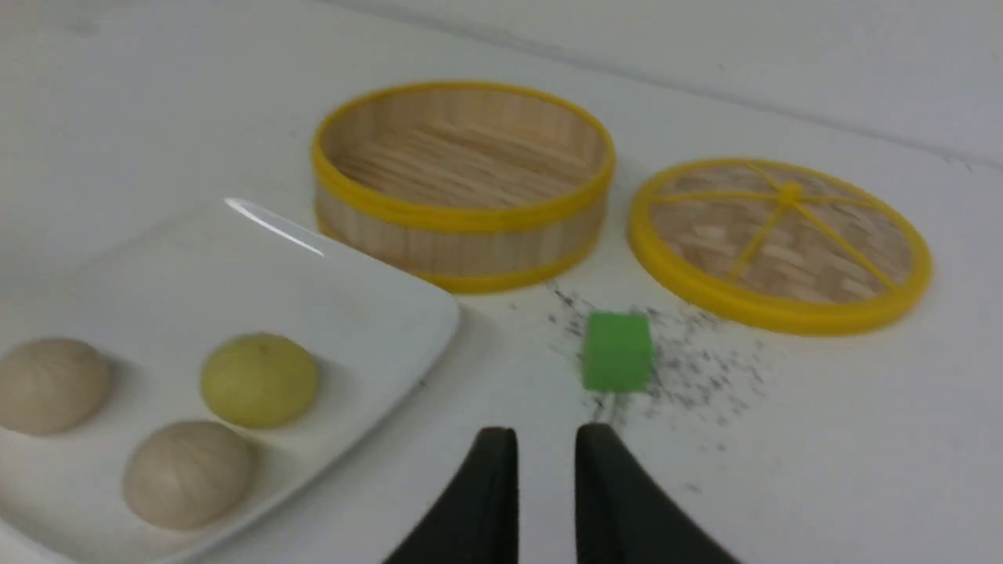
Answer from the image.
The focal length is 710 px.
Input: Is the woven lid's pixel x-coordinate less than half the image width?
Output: no
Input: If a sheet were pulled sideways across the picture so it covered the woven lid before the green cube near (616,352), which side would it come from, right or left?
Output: right
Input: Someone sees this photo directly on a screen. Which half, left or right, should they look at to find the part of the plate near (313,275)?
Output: left
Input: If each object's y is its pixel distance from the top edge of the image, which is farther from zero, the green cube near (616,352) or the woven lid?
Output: the green cube
